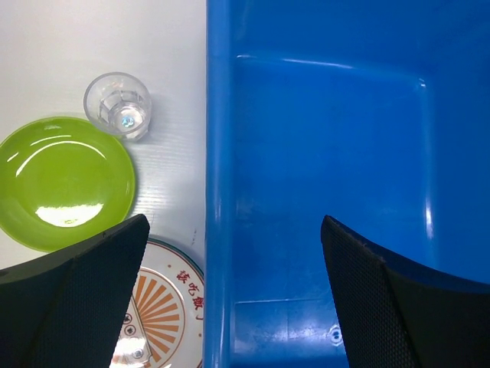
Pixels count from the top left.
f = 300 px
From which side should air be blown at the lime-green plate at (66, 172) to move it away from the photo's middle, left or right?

right

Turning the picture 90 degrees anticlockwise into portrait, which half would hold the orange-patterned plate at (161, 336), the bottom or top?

bottom

